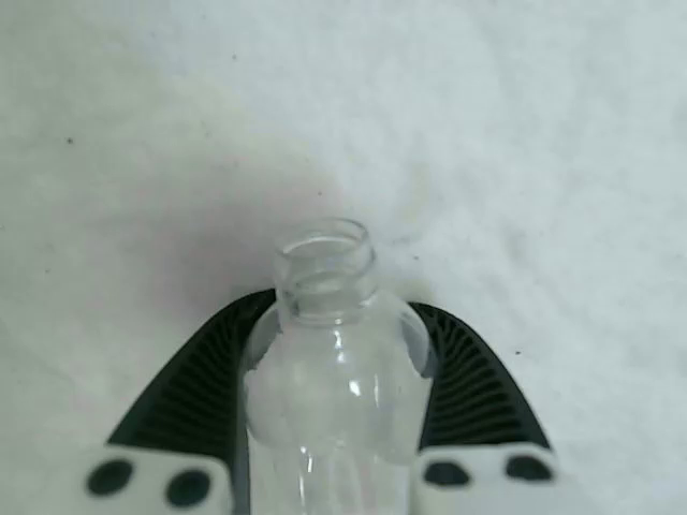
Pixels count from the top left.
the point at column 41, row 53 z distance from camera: 0.12m.
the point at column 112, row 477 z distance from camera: 0.07m.
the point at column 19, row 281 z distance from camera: 0.14m.
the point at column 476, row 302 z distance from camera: 0.15m.
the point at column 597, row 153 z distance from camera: 0.13m.
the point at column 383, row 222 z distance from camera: 0.14m.
